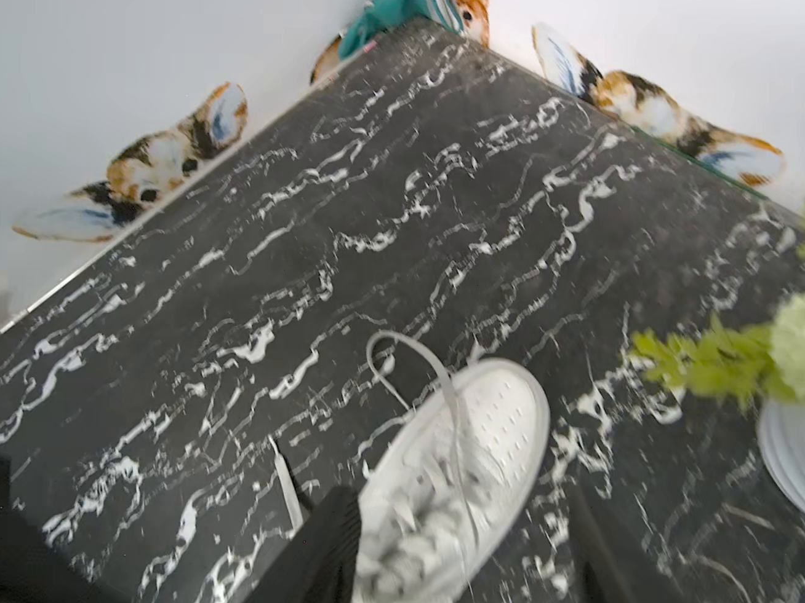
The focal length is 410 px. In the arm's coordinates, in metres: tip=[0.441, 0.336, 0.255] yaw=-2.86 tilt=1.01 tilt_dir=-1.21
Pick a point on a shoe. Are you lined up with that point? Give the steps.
Shoe: at (464, 452)
Where the gripper would land if it went straight down: (505, 526)
Error right in the picture ≈ -0.022 m
Error up in the picture ≈ 0.038 m
Picture right, in the arm's axes = (cos(yaw), sin(yaw)) = (cos(-2.86), sin(-2.86)) = (-0.961, -0.278)
Picture up, in the arm's axes = (-sin(yaw), cos(yaw)) = (0.278, -0.961)
Move = error right · picture right + error up · picture up = -0.022 · (-0.961, -0.278) + 0.038 · (0.278, -0.961) = (0.032, -0.030) m
New position = tip + move = (0.441, 0.336) + (0.032, -0.030) = (0.473, 0.306) m
Length of the move = √(0.032² + (-0.030)²) = 0.044 m
Lined up (within 0.02 m)? 0.044 ≥ 0.02, so no
